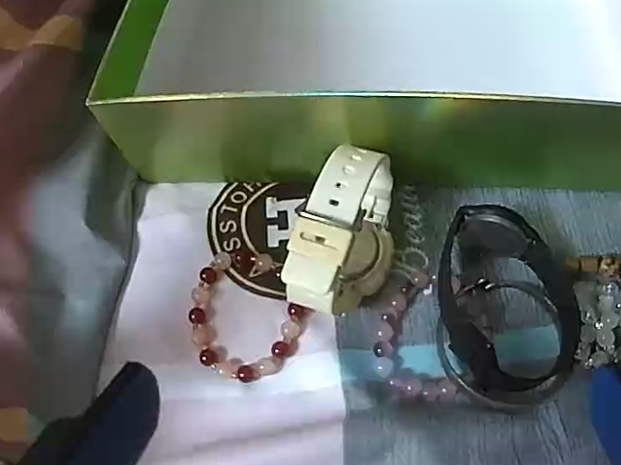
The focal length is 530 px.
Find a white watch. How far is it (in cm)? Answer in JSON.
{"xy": [340, 249], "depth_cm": 18.8}
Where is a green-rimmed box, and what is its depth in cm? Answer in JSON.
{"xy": [469, 21], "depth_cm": 31.0}
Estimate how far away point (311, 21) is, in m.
0.313
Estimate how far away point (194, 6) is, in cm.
30.6
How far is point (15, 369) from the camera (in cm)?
19.1
